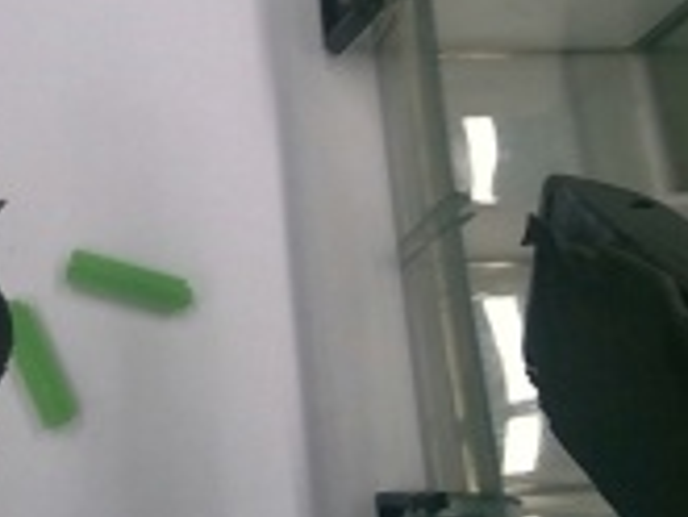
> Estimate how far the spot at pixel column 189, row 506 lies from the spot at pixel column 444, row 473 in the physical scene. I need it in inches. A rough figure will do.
2in
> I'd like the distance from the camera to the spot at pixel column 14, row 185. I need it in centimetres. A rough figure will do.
18cm
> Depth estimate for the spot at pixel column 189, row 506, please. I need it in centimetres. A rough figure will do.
18cm
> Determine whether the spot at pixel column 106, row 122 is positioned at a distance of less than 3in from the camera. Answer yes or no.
No
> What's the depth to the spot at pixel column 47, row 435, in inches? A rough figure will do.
7in
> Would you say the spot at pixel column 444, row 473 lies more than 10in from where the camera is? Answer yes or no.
No
